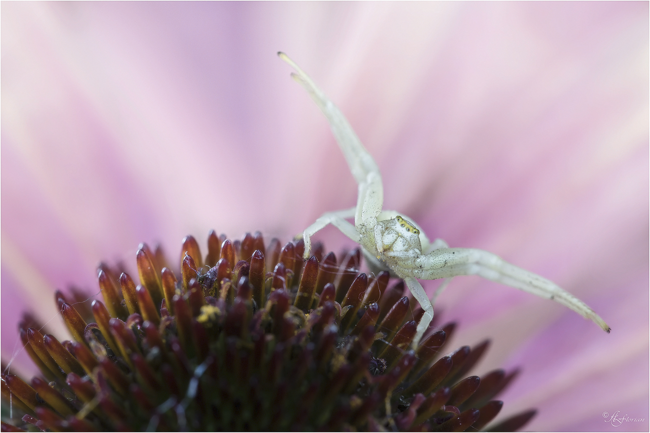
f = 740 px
I'd like the real length of the white crab spider near (407, 236), please. In inches, please. Tell me briefly.
=> About 0.8 inches.
If I'm looking through this camera, how far away is the white crab spider near (407, 236)? In inches, please. Tell me briefly.
=> 1.3 inches.
